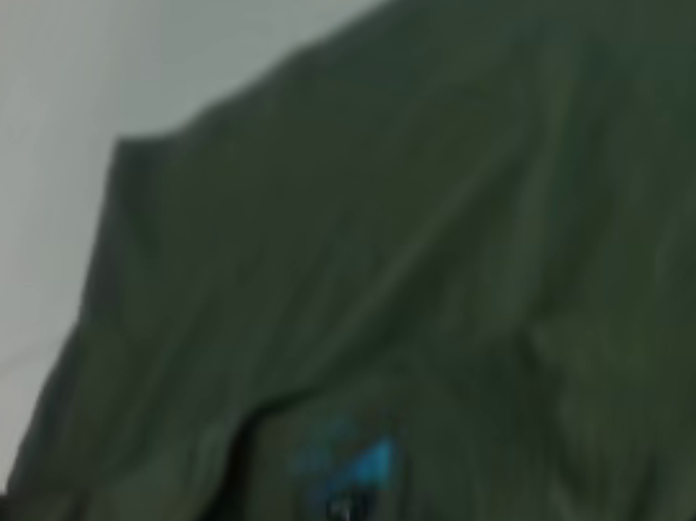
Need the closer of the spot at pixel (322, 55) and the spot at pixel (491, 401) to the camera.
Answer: The spot at pixel (491, 401).
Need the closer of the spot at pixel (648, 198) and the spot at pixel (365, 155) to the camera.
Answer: The spot at pixel (648, 198).
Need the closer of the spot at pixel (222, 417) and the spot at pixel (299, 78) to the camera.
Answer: The spot at pixel (222, 417).
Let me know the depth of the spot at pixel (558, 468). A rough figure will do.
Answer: 42 cm.
